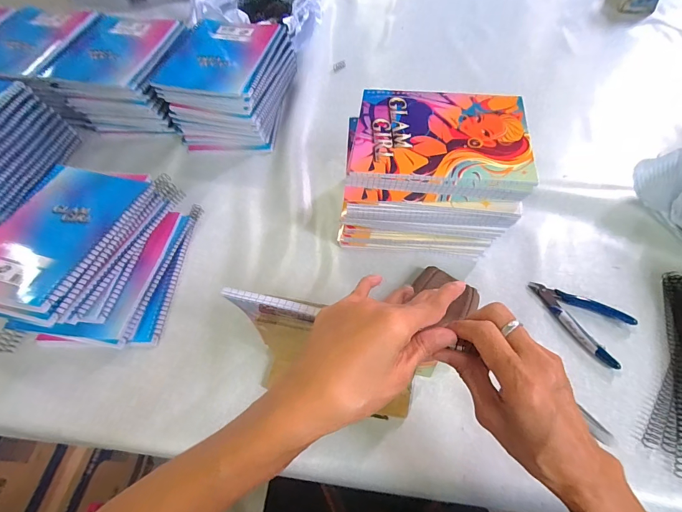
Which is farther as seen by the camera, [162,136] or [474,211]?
[162,136]

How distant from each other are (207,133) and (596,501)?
2.241 feet

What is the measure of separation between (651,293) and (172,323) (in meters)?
0.61

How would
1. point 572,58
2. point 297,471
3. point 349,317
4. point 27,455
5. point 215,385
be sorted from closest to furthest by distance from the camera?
point 349,317 → point 297,471 → point 215,385 → point 27,455 → point 572,58

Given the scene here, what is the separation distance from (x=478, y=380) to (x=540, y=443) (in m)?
0.05

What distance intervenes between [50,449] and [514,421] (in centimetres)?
86.6

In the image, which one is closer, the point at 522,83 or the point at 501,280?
the point at 501,280

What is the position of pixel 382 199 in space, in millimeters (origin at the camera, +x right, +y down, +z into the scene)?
(48, -65, 409)

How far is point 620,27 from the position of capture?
2.655ft

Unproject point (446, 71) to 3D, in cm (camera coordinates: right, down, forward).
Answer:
(22.2, -38.6, 74.9)

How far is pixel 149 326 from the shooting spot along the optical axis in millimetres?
461

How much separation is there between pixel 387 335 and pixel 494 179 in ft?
0.77

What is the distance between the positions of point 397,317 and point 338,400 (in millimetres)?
63

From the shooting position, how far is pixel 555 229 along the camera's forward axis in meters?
0.51

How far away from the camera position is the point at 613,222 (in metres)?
0.51

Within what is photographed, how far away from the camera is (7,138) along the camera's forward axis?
57.2cm

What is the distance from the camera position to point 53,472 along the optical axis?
718 millimetres

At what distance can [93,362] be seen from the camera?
44.2cm

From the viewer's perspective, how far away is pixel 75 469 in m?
0.77

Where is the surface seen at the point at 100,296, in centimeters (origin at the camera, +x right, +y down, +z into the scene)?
(-29.5, 5.0, 45.1)

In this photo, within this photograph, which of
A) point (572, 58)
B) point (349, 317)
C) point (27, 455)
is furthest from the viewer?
point (572, 58)

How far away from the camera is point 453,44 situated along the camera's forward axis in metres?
0.80
